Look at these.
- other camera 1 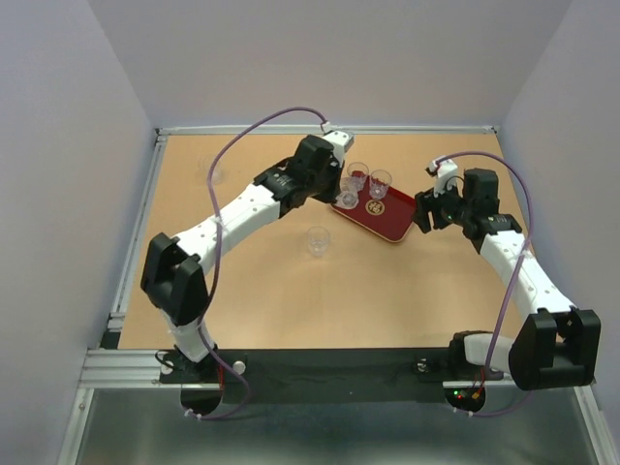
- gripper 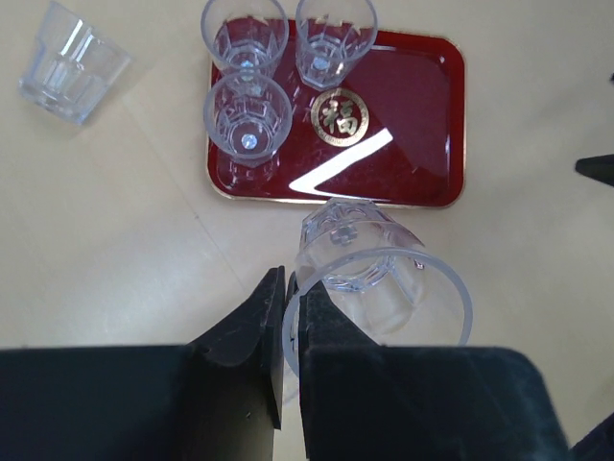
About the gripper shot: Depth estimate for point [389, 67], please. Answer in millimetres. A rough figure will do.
365

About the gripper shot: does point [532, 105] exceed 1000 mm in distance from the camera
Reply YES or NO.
NO

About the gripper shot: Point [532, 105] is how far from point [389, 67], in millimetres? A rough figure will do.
160

